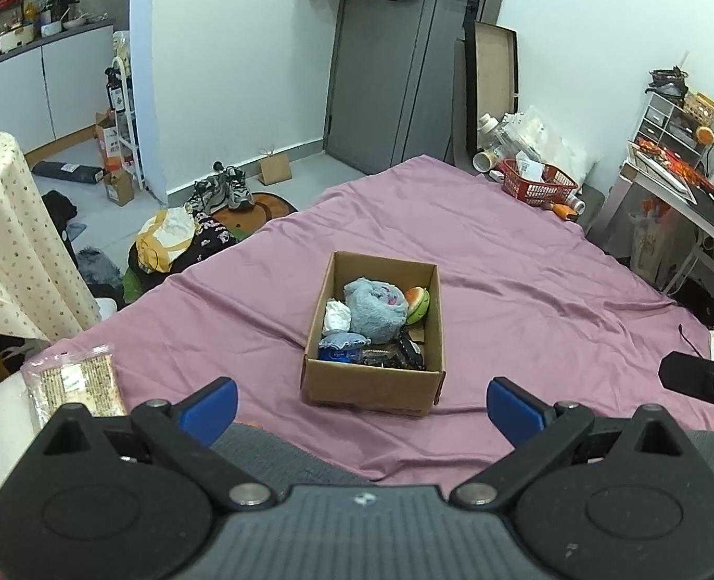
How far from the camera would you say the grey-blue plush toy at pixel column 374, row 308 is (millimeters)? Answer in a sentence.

Looking through the camera, the grey-blue plush toy at pixel column 374, row 308 is about 491 mm away.

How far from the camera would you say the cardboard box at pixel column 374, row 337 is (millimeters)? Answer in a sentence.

Looking through the camera, the cardboard box at pixel column 374, row 337 is about 502 mm away.

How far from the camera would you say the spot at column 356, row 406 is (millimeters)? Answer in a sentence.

Looking through the camera, the spot at column 356, row 406 is about 458 mm away.

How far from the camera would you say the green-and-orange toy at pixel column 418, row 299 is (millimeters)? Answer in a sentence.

Looking through the camera, the green-and-orange toy at pixel column 418, row 299 is about 531 mm away.

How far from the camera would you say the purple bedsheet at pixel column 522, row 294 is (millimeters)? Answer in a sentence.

Looking through the camera, the purple bedsheet at pixel column 522, row 294 is about 632 mm away.

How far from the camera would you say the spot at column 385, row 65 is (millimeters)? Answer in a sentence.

Looking through the camera, the spot at column 385, row 65 is about 1468 mm away.

